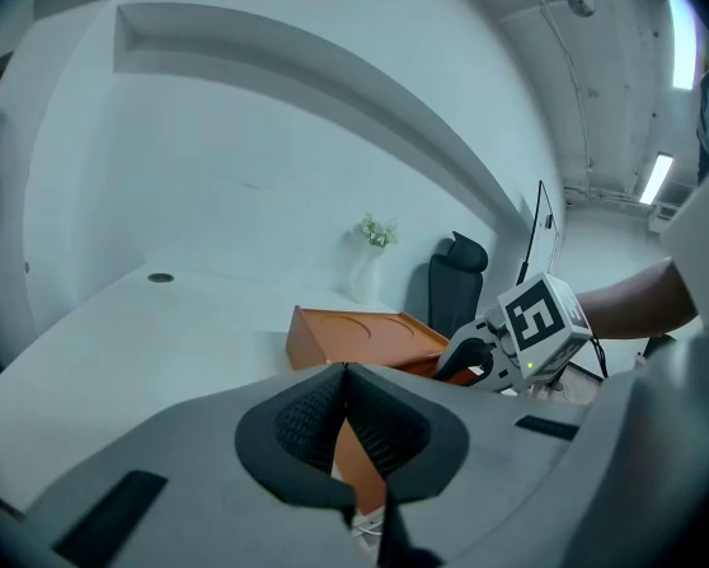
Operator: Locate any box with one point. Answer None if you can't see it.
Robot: x=356, y=336
